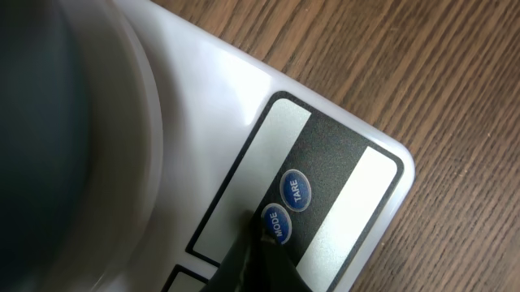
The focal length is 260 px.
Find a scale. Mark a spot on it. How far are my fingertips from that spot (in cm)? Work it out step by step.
Where the fingertips would meet: at (258, 239), depth ~ 9.5 cm
Scale: at (271, 154), depth ~ 9.5 cm
Ahead = object depth - fingertip depth = 9.5 - 9.5 = 0.0 cm
Right of the fingertips ~ 0.5 cm
Down from the fingertips ~ -3.1 cm
Straight-line distance = sqrt(ahead**2 + right**2 + down**2) = sqrt(0.0**2 + 0.5**2 + (-3.1)**2) = 3.1 cm
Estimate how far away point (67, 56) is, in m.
0.086
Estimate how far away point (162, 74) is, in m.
0.094
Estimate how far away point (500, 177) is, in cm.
10.8
